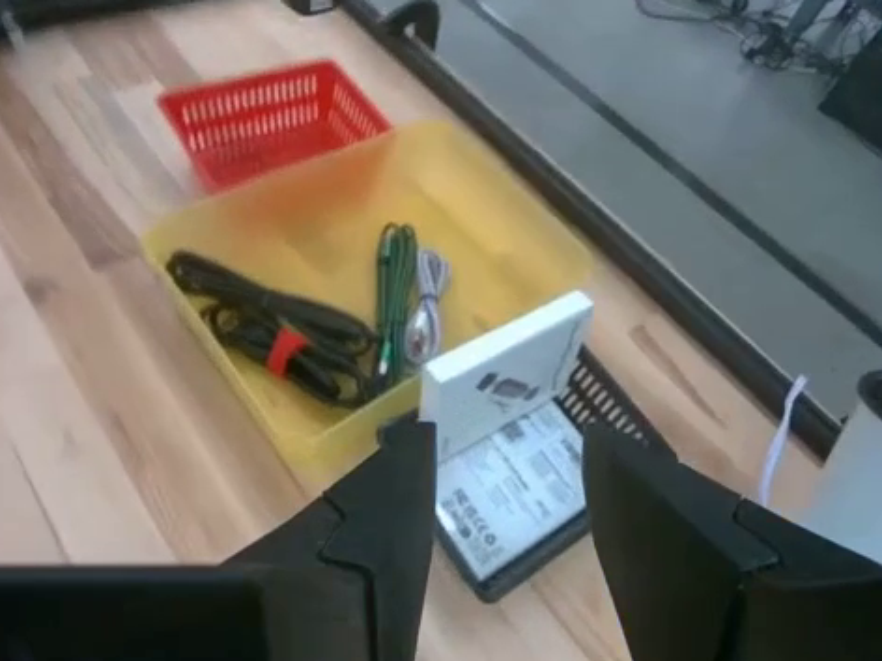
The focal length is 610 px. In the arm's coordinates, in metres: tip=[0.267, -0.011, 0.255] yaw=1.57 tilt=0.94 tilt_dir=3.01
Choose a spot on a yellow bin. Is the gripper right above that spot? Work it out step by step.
Yellow bin: pixel (288, 230)
Where the gripper would land: (383, 635)
Offset right in the image ≈ -0.095 m
Offset up in the image ≈ 0.286 m
Image right, in the arm's axes = (cos(yaw), sin(yaw)) = (cos(1.57), sin(1.57)) = (0.001, 1.000)
Image up, in the arm's axes = (-sin(yaw), cos(yaw)) = (-1.000, 0.001)
Move = offset right × image right + offset up × image up = -0.095 × (0.001, 1.000) + 0.286 × (-1.000, 0.001) = (-0.286, -0.095) m
New position = tip + move = (0.267, -0.011) + (-0.286, -0.095) = (-0.019, -0.106) m
Distance to move = √((-0.286)² + (-0.095)²) = 0.301 m
Lined up (within 0.02 m)? 0.301 ≥ 0.02, so no
